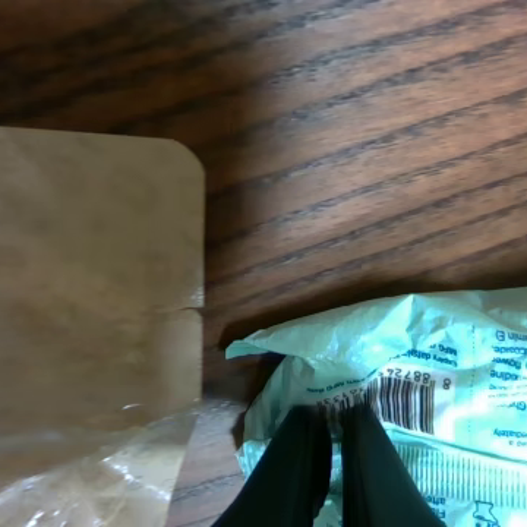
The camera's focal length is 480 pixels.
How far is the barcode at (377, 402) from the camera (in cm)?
9.4
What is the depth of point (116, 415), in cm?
8.1
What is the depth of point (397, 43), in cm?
7.8
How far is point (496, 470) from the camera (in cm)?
9.6
